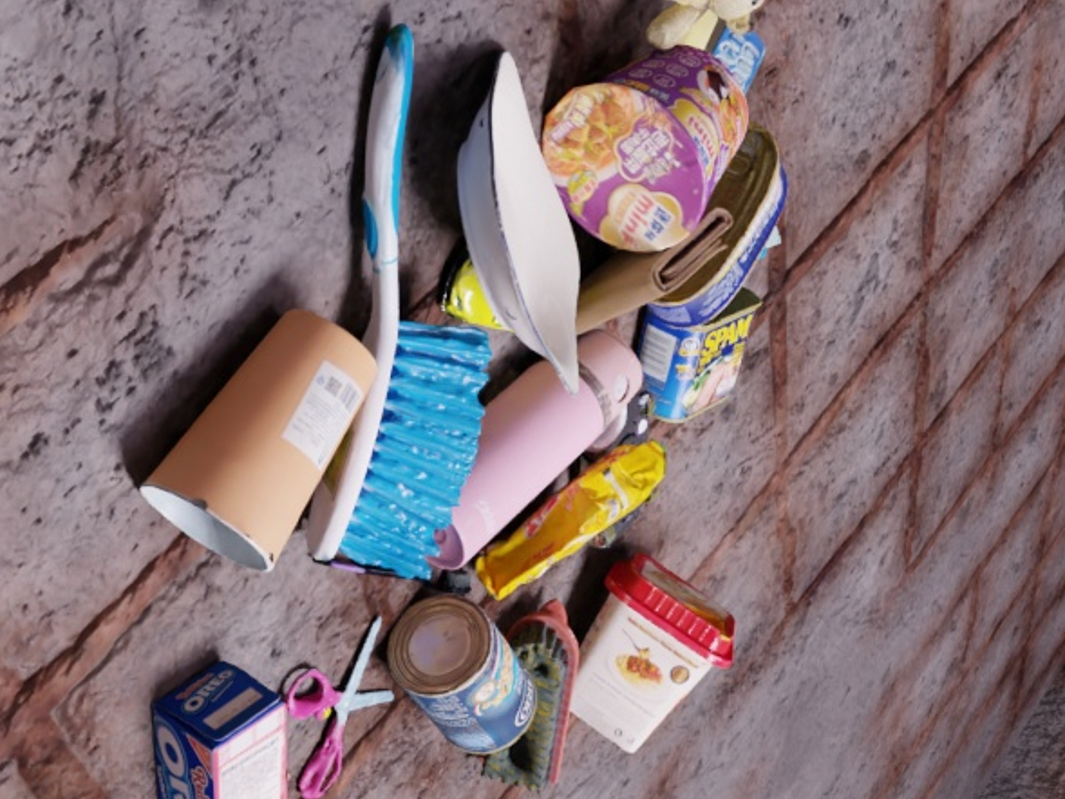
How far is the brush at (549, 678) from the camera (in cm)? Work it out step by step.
Edge pixels: (553, 599), (520, 785)
Real size across the view ≈ 14.4 cm
Size in the image = √((553 - 520)² + (785 - 599)²) = 189 px
Focal length ≈ 1660 px
Depth = focal length × real size / size in the image = 1660 × 14.4 / 189 = 126.5 cm
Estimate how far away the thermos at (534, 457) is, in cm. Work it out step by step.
Edge pixels: (429, 561), (642, 381)
Real size across the view ≈ 18.2 cm
Size in the image = √((642 - 429)² + (561 - 381)²) = 279 px
Depth = focal length × real size / size in the image = 1660 × 18.2 / 279 = 108.3 cm
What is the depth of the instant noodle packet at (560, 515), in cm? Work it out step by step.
Edge pixels: (486, 591), (663, 446)
Real size across the view ≈ 15.8 cm
Size in the image = √((663 - 486)² + (591 - 446)²) = 229 px
Depth = focal length × real size / size in the image = 1660 × 15.8 / 229 = 114.5 cm
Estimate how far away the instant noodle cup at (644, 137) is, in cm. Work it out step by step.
Edge pixels: (557, 190), (748, 107)
Real size across the view ≈ 12.9 cm
Size in the image = √((748 - 557)² + (190 - 107)²) = 208 px
Depth = focal length × real size / size in the image = 1660 × 12.9 / 208 = 103.0 cm
